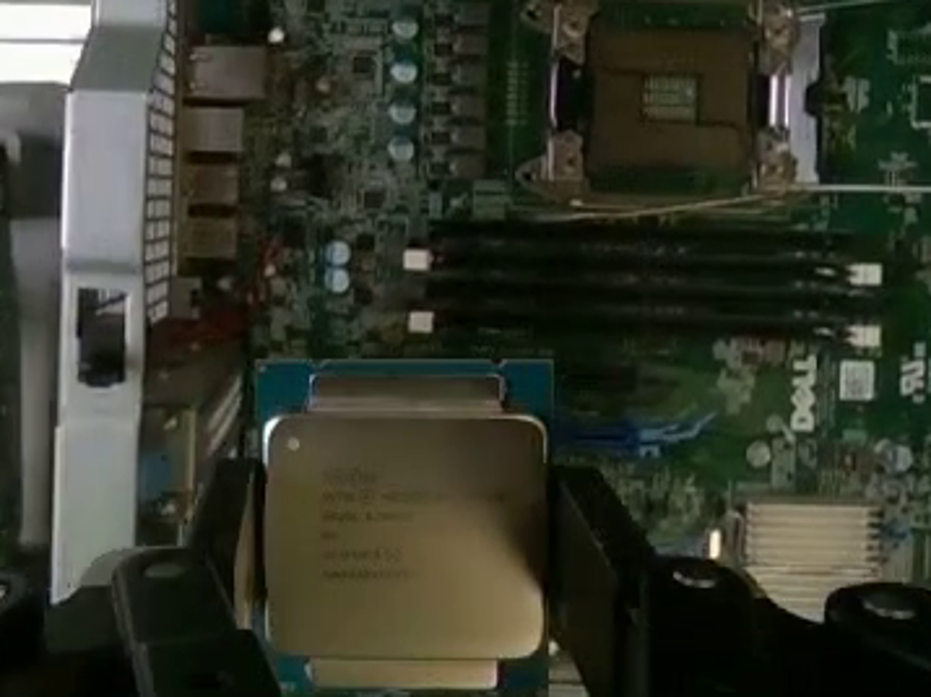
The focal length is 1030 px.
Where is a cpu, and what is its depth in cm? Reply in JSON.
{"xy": [406, 537], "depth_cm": 13.7}
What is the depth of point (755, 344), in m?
0.352
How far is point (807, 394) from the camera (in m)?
0.351
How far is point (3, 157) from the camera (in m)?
0.353
